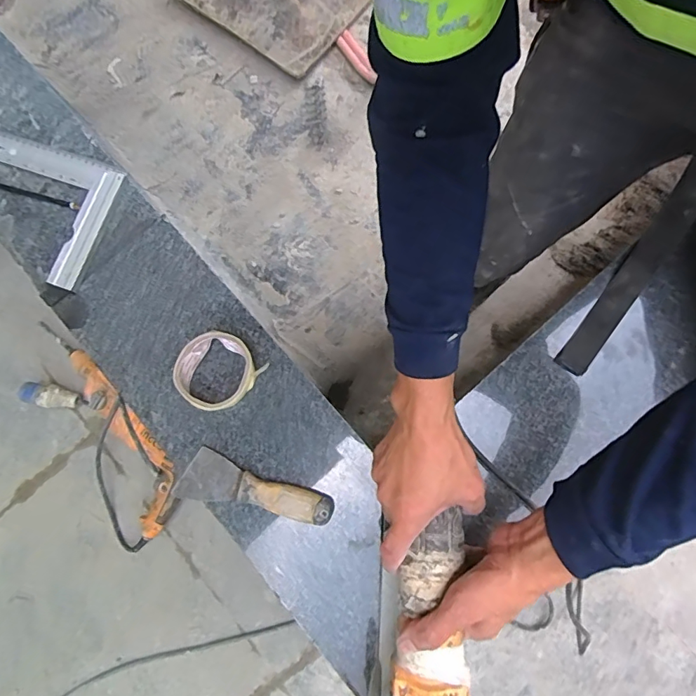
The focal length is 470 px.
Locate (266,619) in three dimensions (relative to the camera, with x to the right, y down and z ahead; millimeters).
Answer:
(-156, 523, 899)

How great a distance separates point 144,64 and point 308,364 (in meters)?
1.036

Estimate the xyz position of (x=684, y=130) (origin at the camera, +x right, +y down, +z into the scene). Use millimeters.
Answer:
(310, -201, 430)

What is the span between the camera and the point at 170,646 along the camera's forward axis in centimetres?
90.8

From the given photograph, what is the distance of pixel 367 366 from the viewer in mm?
1119

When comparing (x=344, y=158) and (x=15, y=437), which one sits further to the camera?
(x=344, y=158)

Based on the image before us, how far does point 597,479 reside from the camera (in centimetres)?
34.7

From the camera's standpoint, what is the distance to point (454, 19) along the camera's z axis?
257 millimetres

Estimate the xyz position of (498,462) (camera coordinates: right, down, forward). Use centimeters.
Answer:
(16.2, 12.3, 50.1)

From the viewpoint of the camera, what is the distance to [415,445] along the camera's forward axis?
1.321ft

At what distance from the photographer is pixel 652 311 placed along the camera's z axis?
51.4cm

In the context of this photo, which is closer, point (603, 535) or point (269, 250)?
point (603, 535)

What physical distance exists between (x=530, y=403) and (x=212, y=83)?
50.47 inches

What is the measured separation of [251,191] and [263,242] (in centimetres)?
15.2

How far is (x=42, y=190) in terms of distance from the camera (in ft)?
1.963

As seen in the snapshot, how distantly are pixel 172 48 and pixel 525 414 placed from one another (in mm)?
1459

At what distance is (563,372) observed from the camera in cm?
51.3

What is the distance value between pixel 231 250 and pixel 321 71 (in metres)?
0.564

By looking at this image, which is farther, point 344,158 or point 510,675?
point 344,158

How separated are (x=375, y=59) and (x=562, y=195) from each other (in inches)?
13.12

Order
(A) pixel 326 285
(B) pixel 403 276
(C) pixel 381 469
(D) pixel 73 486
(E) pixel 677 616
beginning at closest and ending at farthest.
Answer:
1. (B) pixel 403 276
2. (C) pixel 381 469
3. (E) pixel 677 616
4. (D) pixel 73 486
5. (A) pixel 326 285

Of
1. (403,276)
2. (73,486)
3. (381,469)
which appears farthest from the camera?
(73,486)

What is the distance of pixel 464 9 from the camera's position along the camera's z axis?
0.254m
